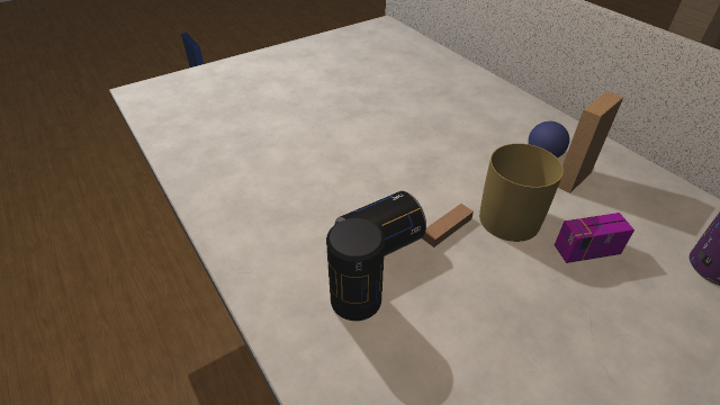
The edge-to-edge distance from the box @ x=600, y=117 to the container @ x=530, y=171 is 7.3 cm.
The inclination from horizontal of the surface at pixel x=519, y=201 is 89 degrees.
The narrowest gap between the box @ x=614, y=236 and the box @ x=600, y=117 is 9.8 cm.
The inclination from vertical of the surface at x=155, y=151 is 90 degrees.
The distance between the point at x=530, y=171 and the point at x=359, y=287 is 33.7 cm.
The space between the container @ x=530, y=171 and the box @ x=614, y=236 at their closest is 2.6 cm.
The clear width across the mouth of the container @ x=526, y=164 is 9.4 cm.
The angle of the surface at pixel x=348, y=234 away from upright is 90 degrees.
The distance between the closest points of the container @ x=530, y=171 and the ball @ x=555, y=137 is 10.5 cm.
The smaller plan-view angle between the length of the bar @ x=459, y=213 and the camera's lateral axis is 42 degrees.
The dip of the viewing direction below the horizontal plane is 43 degrees.
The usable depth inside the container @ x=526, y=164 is 10.4 cm.
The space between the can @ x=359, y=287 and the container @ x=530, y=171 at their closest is 19.5 cm.
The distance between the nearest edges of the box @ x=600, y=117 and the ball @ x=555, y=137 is 2.2 cm.
